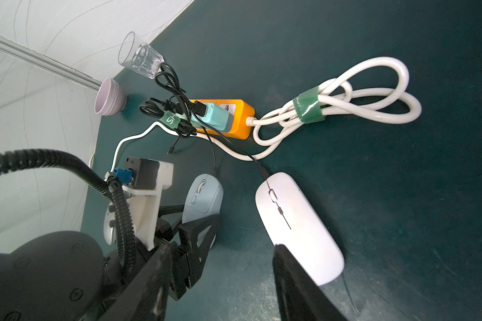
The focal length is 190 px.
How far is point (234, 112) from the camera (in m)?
0.278
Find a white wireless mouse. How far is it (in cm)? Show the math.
Location: (295, 228)
Opposite edges: (277, 244), (318, 216)
Size in the image = √((318 - 277)² + (244 - 216)²) = 50 px
Physical size ≈ 5.2 cm
Distance from the camera = focal length · physical size / size in the image = 190 · 5.2 / 50 = 19.8 cm
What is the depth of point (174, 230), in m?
0.231
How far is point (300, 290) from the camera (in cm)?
6.8
